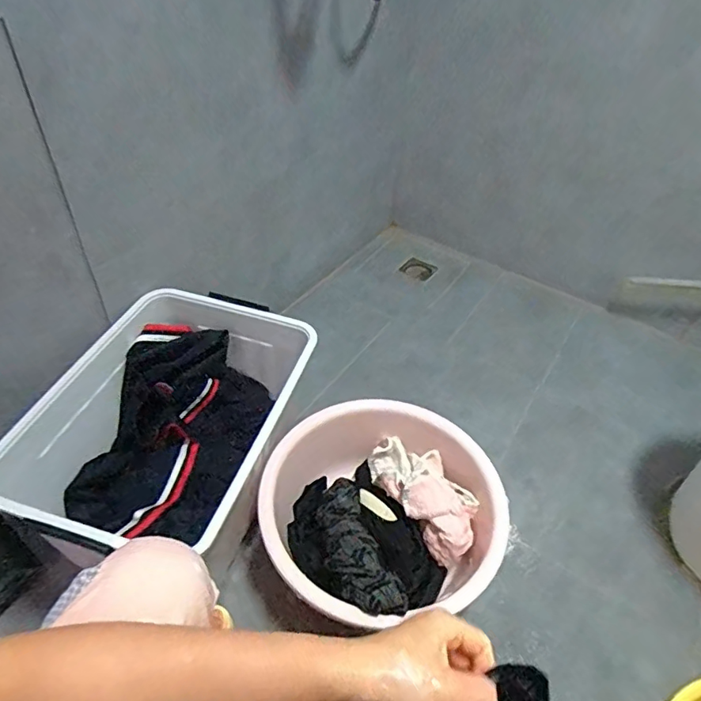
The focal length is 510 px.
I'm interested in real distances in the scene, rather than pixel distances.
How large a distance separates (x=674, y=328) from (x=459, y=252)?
1.963 ft

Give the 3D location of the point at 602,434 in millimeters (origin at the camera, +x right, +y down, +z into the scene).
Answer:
(538, 180, 1091)

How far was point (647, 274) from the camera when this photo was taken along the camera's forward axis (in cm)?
128.5

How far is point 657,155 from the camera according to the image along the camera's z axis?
117.0cm

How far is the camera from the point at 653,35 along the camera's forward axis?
1.05m

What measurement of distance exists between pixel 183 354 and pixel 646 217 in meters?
1.12

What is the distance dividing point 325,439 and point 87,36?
69.7 cm

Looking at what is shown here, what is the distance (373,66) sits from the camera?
1163mm

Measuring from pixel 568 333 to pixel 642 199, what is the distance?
358 millimetres

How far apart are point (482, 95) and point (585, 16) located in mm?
264

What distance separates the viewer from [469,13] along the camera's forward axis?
1.16 meters

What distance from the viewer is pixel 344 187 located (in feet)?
4.41

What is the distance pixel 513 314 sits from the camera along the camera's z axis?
134.3 centimetres

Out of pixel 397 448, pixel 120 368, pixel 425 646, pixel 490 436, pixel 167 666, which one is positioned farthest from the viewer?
pixel 490 436

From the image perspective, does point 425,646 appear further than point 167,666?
Yes

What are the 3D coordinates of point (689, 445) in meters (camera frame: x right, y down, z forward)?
(0.705, 0.198, 1.061)

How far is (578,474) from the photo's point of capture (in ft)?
3.37

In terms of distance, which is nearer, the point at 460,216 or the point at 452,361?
the point at 452,361

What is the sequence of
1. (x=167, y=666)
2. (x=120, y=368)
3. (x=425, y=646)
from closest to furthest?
(x=167, y=666)
(x=425, y=646)
(x=120, y=368)

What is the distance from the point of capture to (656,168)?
118.5 centimetres

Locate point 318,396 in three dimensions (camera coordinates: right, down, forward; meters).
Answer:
(-0.071, 0.102, 1.134)

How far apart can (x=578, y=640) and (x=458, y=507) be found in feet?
0.89

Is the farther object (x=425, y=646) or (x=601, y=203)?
(x=601, y=203)
